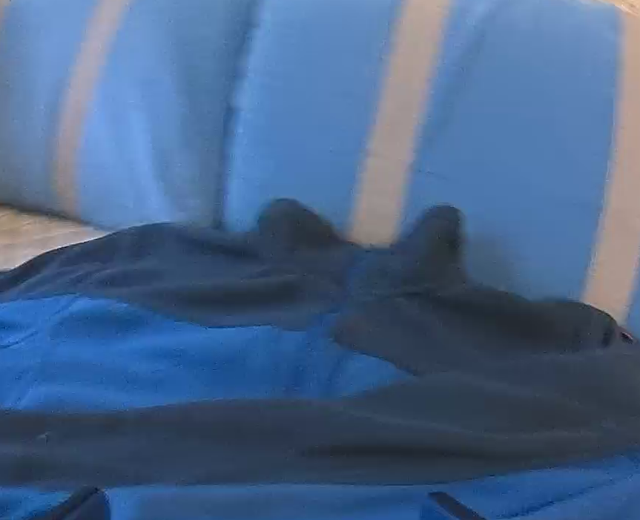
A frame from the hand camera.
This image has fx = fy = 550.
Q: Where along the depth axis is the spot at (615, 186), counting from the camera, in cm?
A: Close to 42.6 cm.
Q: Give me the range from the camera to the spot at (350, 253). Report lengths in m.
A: About 0.480 m from the camera.
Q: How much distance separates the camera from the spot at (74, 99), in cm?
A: Somewhere near 62.3 cm.
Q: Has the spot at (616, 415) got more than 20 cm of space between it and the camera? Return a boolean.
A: true
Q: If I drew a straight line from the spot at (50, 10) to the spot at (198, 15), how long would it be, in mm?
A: Close to 233 mm.
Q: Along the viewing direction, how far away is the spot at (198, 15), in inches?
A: Close to 23.3 in.
